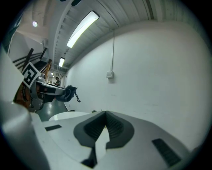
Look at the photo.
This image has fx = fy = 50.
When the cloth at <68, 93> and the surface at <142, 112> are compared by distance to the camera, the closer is the cloth at <68, 93>.
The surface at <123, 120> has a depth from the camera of 6.4 cm.
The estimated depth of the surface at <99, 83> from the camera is 78.7 cm.
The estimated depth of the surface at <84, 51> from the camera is 156.0 cm.
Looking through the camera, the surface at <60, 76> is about 370.4 cm away.
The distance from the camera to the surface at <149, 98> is 37.1 cm.
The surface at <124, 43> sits 60.8 cm from the camera.
